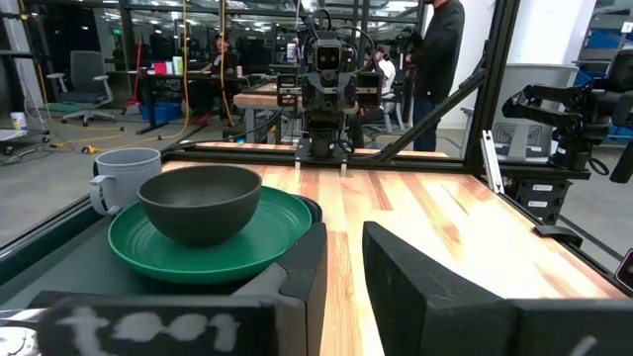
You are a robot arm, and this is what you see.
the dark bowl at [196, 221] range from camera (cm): 35
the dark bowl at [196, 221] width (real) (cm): 12
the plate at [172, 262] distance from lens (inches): 15
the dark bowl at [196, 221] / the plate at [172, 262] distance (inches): 3
